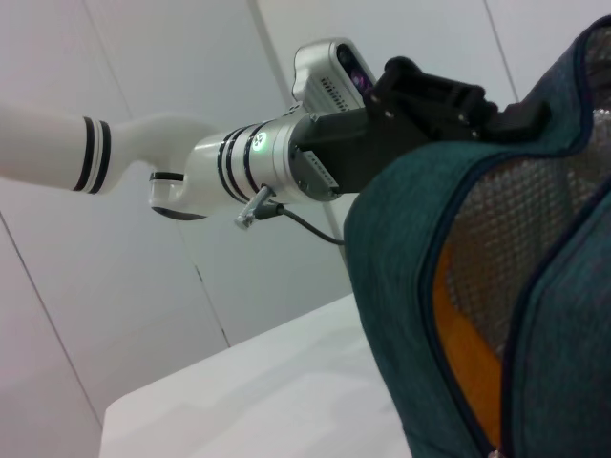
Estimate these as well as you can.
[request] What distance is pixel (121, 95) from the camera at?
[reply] 4.7 feet.
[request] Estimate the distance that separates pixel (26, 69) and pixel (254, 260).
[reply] 2.3 feet.
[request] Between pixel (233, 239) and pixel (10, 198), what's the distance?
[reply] 1.8 feet.
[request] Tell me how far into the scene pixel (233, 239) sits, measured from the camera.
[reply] 5.0 feet.
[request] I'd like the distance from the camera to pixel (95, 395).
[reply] 4.9 feet.
